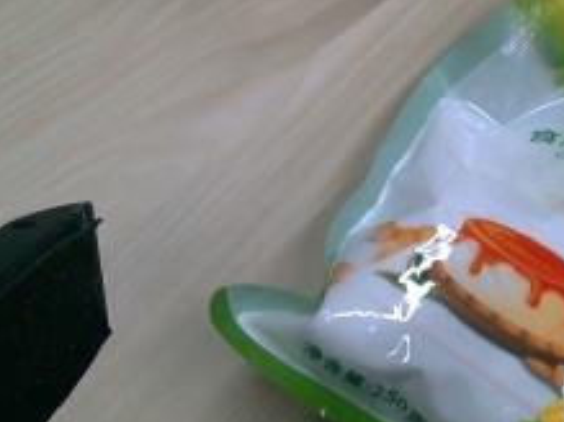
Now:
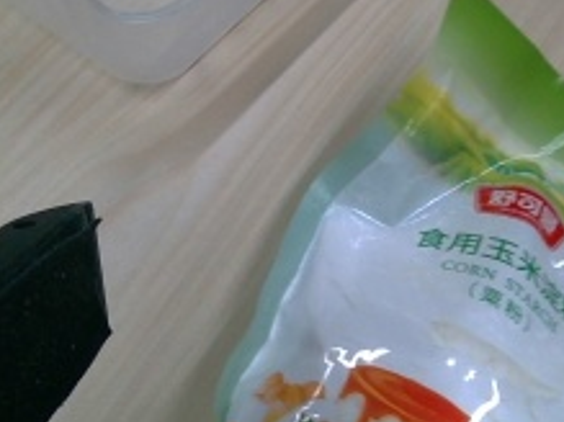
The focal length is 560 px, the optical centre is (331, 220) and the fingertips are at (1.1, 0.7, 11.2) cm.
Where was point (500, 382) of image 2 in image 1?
out of view
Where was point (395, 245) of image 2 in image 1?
[506, 138]
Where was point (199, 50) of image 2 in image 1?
out of view
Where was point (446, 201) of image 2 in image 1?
[559, 108]
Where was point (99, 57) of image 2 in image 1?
out of view
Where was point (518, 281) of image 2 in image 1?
out of view
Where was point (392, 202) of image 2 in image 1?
[506, 101]
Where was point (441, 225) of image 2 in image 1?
[553, 126]
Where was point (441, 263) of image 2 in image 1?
[555, 154]
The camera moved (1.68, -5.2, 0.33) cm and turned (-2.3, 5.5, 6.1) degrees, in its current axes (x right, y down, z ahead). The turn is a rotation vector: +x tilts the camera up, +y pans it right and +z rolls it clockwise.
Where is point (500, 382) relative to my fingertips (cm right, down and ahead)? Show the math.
Match in image 1: out of view, so can't triangulate
Depth ≈ 16.4 cm
Right of the camera = (x − centre x) × depth / focal length = (500 − 331) × 16.4 / 560 = 4.9 cm
Down from the camera = (y − centre y) × depth / focal length = (382 − 220) × 16.4 / 560 = 4.7 cm
Offset = (right, down, depth) − fingertips = (4.9, 4.7, 16.4) − (1.1, 0.7, 11.2) = (3.8, 4.0, 5.2) cm
Between the fingers? no
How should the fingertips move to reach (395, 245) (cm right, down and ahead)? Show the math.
Match in image 1: (506, 138)
Lens distortion: small
With the camera's turn undone = (506, 138) rotated by (2.3, -5.5, -6.1) degrees = (439, 102)
Parallax in y = 102 − 245 = -143 px
Pixels from centre = 102 − 220 = -118 px
Depth = (focal length × move down − pixels from centre × move ahead) / parallax = (560 × (-5.2) − (-118) × 0.33) / (-143) = (-2912 − (-38.94)) / (-143) = -2873.06 / (-143) = 20.1 cm
Right of the camera = (x − centre x) × depth / focal length = (395 − 331) × 20.1 / 560 = 2.3 cm
Down from the camera = (y − centre y) × depth / focal length = (245 − 220) × 20.1 / 560 = 0.9 cm
Offset = (right, down, depth) − fingertips = (2.3, 0.9, 20.1) − (1.1, 0.7, 11.2) = (1.2, 0.2, 8.9) cm
Between the fingers? no
